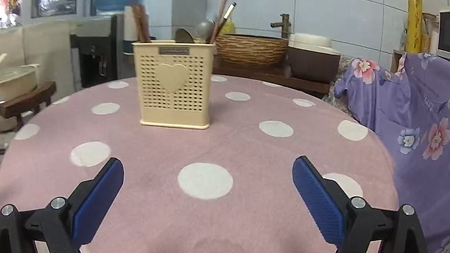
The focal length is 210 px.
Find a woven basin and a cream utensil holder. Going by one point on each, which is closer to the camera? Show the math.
Woven basin: pixel (235, 49), depth ~ 93.3 cm
Cream utensil holder: pixel (173, 74), depth ~ 35.6 cm
Depths: 35.6 < 93.3
Answer: cream utensil holder
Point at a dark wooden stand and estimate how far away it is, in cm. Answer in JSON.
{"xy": [279, 75], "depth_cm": 84.5}
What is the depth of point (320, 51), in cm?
71.2
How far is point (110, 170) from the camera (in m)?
0.096
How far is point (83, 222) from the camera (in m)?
0.061
